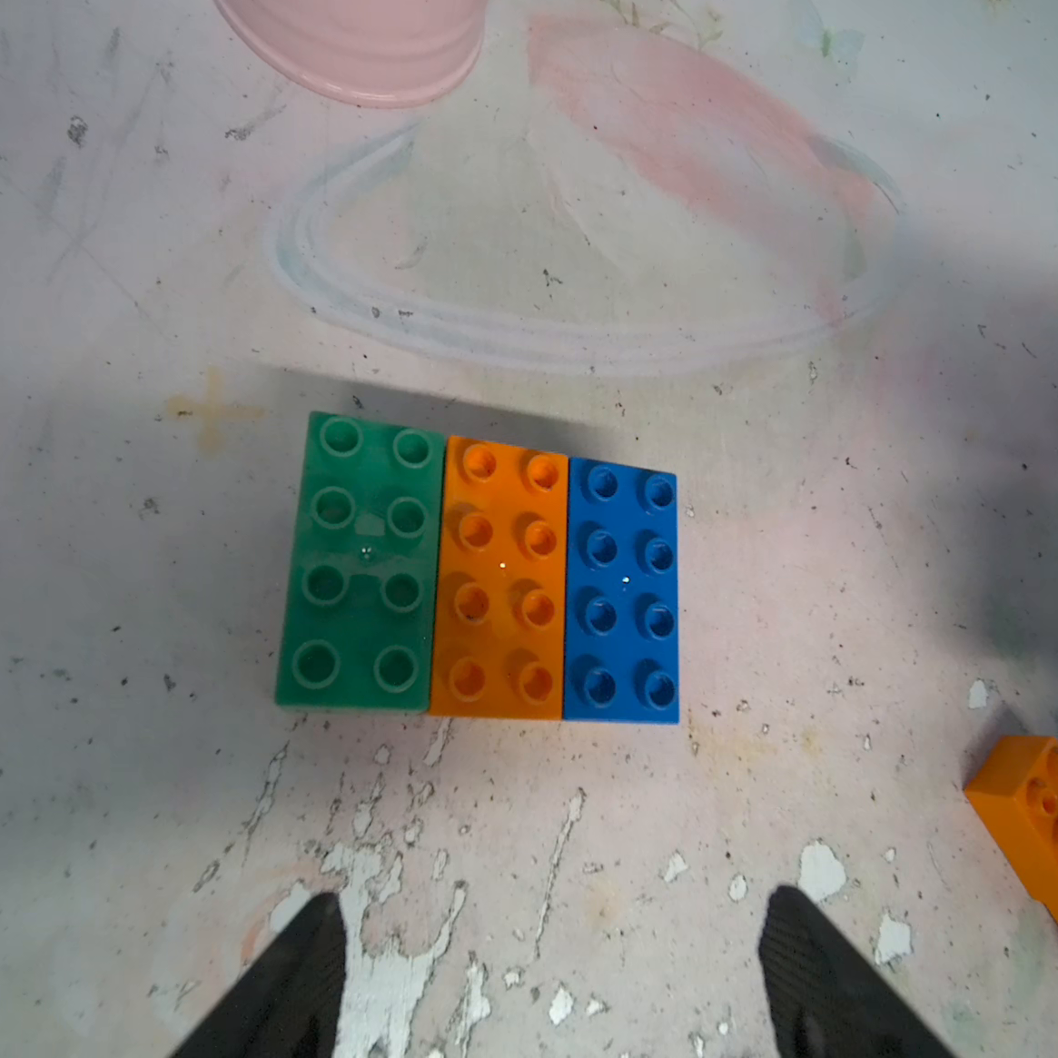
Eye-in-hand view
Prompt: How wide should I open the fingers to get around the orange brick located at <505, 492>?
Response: Maybe 3.1 cm.

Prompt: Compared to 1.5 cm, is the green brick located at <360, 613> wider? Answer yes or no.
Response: Yes.

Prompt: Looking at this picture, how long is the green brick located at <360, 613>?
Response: Around 6.3 cm, longest side.

